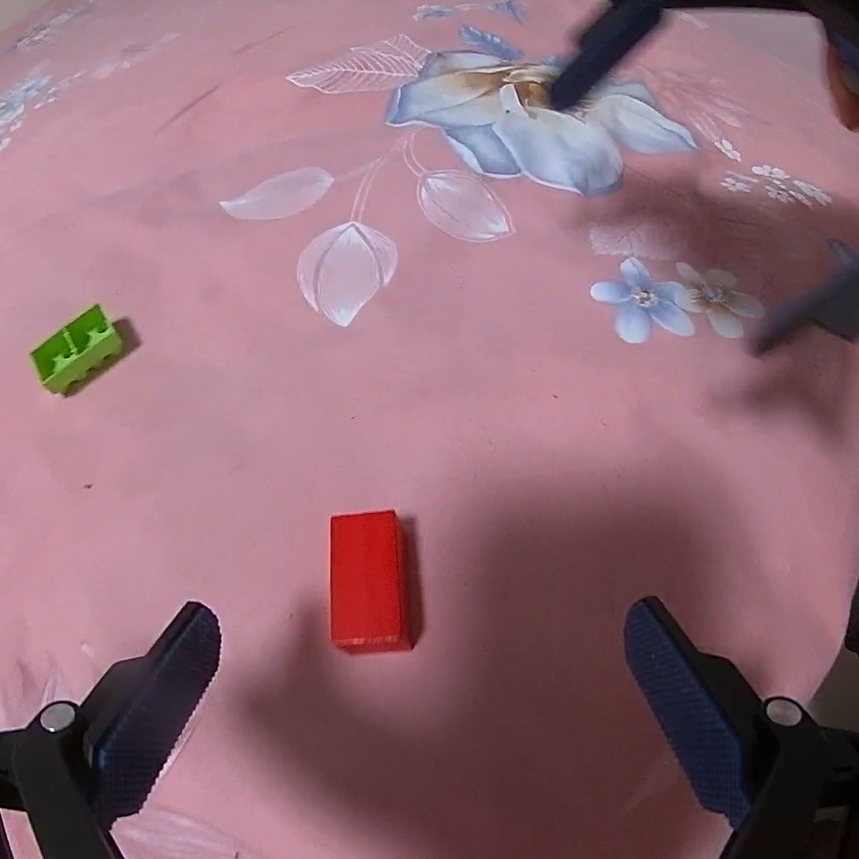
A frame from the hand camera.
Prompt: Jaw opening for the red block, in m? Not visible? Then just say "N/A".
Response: 0.023 m

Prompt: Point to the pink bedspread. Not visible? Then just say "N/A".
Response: column 506, row 428

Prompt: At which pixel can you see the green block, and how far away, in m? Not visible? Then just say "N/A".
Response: column 80, row 351, 0.196 m

